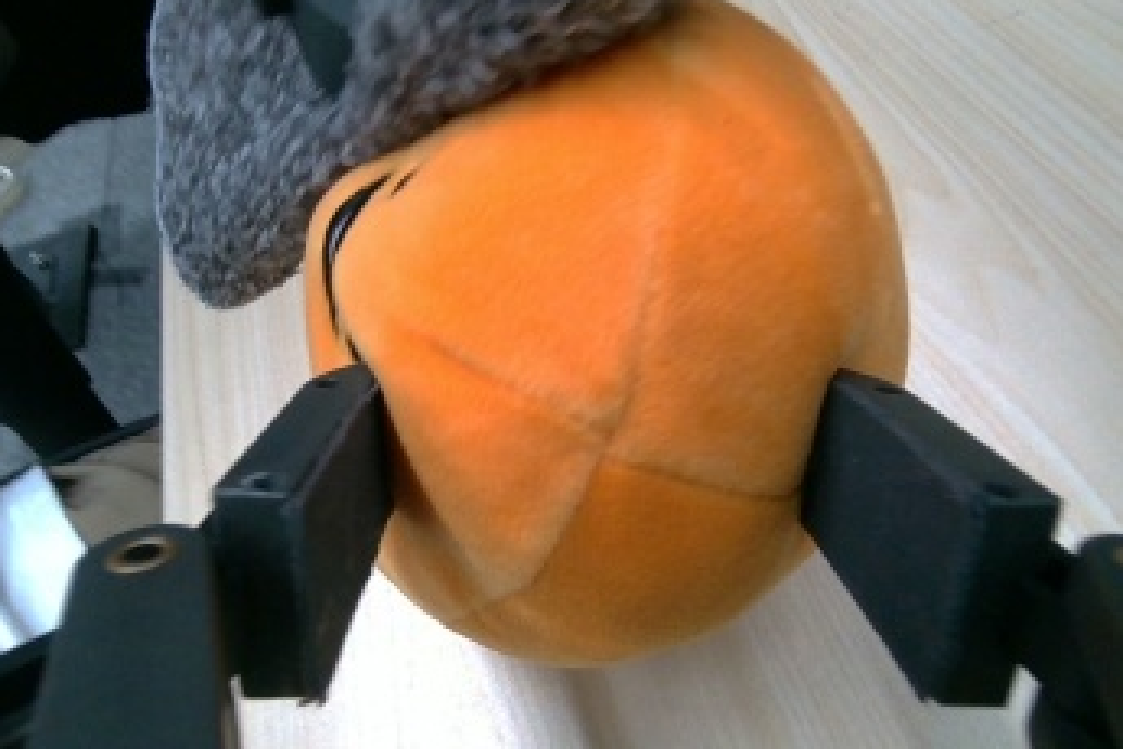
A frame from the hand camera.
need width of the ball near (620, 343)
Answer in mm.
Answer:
Maybe 71 millimetres.
